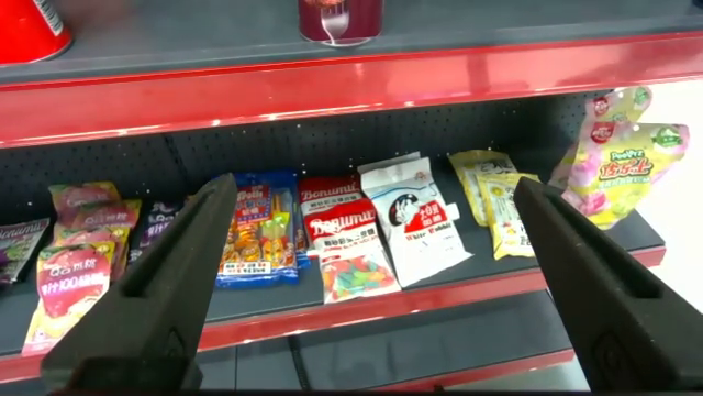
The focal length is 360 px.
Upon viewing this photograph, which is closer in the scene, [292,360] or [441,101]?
[441,101]

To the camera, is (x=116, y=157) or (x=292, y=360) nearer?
(x=116, y=157)

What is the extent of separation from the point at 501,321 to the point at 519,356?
0.092 meters

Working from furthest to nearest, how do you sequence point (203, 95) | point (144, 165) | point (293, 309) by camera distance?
point (144, 165) > point (293, 309) > point (203, 95)

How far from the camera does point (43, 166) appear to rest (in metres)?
0.635

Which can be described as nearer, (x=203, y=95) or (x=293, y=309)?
(x=203, y=95)

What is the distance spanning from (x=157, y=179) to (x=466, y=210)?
60.2 cm

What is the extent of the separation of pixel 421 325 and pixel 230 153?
638mm

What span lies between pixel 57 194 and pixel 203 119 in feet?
1.996

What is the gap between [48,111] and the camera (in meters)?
0.240

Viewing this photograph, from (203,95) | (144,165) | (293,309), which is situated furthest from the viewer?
(144,165)

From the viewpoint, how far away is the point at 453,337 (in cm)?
92.0

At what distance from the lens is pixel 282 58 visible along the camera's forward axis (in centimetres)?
25.1

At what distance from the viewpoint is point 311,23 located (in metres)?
0.259

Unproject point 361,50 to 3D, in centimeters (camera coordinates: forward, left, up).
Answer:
(25.7, -1.0, 11.5)

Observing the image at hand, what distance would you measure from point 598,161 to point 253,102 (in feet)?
1.942

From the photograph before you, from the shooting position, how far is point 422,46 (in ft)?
0.849

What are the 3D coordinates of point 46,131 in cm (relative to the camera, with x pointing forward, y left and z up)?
(24.5, 20.9, 5.3)

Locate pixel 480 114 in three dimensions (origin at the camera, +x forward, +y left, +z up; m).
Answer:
(0.723, -0.271, 0.190)

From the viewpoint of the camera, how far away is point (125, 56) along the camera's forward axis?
0.249 metres

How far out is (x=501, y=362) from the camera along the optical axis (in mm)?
895

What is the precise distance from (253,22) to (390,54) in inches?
4.80

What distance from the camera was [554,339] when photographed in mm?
935
